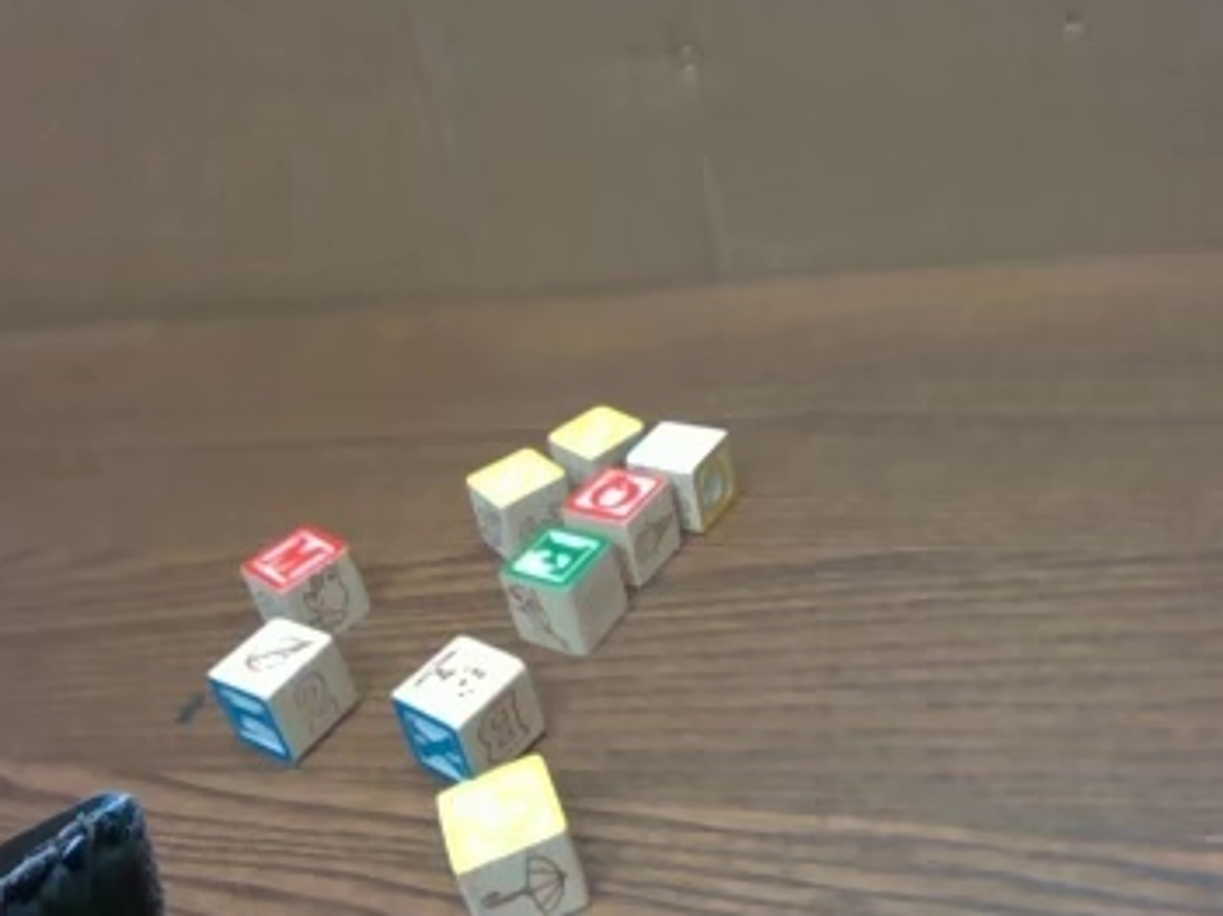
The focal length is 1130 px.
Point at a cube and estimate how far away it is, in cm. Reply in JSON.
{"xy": [513, 862], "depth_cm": 28.2}
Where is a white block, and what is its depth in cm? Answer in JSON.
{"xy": [280, 680], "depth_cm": 35.4}
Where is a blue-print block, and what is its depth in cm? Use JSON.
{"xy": [437, 743], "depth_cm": 33.6}
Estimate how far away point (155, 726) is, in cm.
39.1
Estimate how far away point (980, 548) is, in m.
0.400
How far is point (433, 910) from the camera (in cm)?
30.5
